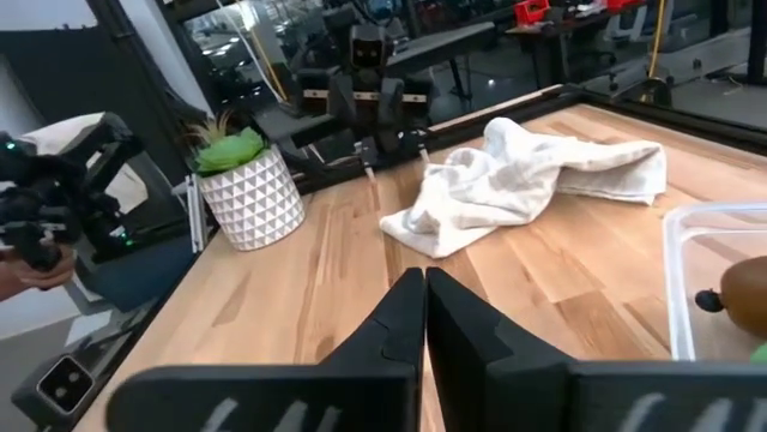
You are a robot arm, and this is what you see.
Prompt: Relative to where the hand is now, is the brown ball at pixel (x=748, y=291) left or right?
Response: right

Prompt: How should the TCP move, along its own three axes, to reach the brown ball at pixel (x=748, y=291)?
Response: right: 0.191 m, down: 0.060 m and forward: 0.094 m

